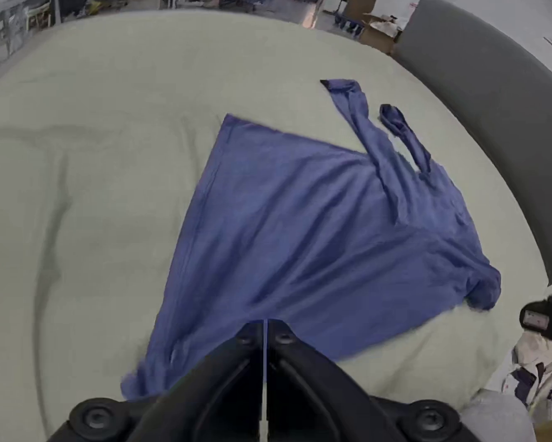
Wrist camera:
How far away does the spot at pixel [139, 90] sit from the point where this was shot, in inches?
13.6 inches.

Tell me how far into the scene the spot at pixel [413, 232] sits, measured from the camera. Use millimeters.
330 millimeters.

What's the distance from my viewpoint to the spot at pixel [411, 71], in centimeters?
103.8 centimeters.

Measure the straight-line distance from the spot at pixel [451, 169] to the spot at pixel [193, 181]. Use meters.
0.611 meters.

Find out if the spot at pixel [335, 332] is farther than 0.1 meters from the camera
Yes.

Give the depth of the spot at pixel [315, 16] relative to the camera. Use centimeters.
419.5 centimeters.

